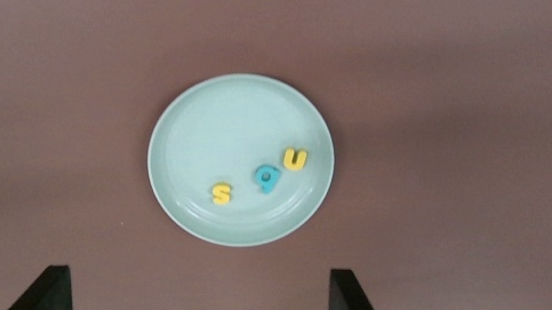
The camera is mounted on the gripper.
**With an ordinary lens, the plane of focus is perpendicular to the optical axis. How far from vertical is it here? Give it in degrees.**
66

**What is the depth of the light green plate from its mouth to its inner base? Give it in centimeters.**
2

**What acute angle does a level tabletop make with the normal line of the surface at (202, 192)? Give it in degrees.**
86

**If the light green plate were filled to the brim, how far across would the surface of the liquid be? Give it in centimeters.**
19

